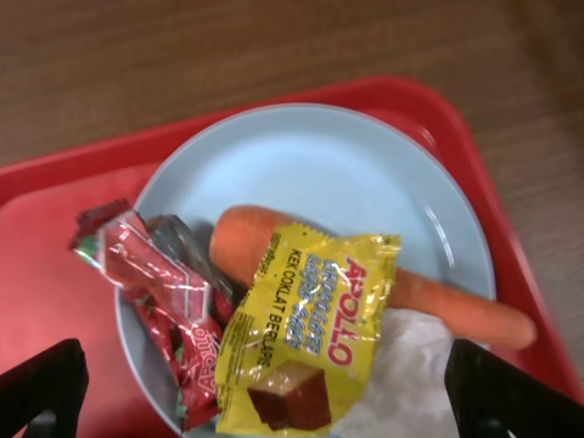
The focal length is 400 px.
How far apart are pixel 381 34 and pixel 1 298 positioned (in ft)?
0.913

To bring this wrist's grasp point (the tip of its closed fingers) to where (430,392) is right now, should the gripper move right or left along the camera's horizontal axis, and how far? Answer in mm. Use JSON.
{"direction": "right", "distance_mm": 59}

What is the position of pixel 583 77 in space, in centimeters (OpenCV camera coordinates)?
(18.8, -9.2, 26.5)

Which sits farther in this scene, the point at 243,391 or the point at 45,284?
the point at 45,284

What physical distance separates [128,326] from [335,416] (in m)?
0.104

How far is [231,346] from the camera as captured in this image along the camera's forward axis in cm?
14.3

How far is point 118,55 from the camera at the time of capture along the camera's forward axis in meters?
0.248

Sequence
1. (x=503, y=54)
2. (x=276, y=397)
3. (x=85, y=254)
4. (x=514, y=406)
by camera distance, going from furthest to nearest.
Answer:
1. (x=503, y=54)
2. (x=85, y=254)
3. (x=276, y=397)
4. (x=514, y=406)

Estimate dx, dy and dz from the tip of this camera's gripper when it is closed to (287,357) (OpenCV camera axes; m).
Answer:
(0.005, 0.014, 0.044)

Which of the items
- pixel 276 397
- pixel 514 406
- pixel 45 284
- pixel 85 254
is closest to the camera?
pixel 514 406

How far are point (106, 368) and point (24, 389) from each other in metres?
0.144

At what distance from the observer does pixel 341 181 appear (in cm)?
22.7

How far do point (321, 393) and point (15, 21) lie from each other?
0.296m

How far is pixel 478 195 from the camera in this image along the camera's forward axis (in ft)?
0.744

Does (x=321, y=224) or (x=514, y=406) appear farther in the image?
(x=321, y=224)

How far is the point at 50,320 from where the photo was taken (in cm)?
20.2

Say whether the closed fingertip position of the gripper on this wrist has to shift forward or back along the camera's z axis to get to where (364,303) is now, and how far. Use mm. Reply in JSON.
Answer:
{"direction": "forward", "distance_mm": 46}

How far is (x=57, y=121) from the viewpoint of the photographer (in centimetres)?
23.4

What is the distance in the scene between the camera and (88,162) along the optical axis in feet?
0.712

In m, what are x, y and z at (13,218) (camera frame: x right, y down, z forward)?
(-0.158, 0.000, 0.214)

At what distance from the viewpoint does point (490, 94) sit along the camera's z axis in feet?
0.843

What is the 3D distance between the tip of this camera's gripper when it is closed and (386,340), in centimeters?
7.7

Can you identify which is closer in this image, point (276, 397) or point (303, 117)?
point (276, 397)

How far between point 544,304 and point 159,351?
0.196 metres

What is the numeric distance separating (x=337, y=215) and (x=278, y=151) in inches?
1.97

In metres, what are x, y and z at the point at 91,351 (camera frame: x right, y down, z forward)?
(-0.105, 0.069, 0.199)

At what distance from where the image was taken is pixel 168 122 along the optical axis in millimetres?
238
